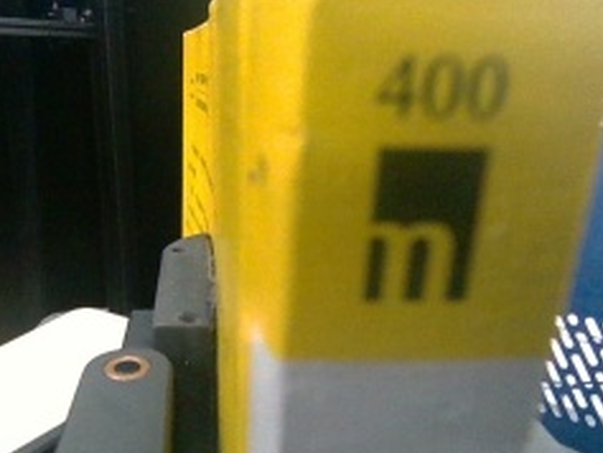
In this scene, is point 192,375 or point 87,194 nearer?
point 192,375

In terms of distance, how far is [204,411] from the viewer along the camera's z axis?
7.9cm

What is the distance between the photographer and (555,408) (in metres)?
0.460

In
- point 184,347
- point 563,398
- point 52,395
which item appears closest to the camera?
point 184,347

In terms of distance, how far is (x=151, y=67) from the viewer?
1.573 m

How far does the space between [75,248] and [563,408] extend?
1.542m

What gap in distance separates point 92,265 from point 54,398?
1308mm

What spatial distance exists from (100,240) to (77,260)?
105 millimetres

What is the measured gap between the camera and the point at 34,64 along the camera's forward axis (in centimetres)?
145.8

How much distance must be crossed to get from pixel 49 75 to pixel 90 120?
0.637ft

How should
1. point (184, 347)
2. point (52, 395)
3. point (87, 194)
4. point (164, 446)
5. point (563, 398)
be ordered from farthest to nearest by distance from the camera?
point (87, 194)
point (52, 395)
point (563, 398)
point (184, 347)
point (164, 446)

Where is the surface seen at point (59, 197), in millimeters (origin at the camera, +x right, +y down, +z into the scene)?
(-738, -91, 1602)

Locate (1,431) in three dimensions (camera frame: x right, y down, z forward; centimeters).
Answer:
(-28.1, 19.3, 47.4)

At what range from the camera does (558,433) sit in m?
0.463

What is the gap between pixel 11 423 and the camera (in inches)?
19.13

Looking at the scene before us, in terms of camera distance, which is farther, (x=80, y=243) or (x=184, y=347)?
(x=80, y=243)

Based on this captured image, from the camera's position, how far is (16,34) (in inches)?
50.82

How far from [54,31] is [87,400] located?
5.143 ft

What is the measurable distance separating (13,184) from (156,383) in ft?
5.225

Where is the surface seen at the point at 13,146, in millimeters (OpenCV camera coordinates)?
(-794, -224, 1431)

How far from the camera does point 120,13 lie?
154.6 centimetres

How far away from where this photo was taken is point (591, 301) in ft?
1.422
